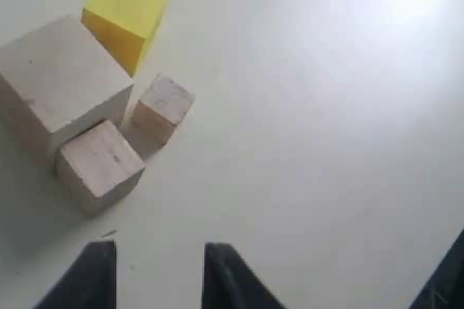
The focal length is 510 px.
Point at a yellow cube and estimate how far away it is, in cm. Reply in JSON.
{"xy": [126, 8], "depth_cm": 45.4}
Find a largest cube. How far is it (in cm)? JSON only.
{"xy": [56, 83], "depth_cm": 38.4}
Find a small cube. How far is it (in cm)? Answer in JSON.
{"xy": [101, 169], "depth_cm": 39.6}
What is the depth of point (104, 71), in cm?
39.8
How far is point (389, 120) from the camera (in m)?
0.547
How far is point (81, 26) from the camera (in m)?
0.413
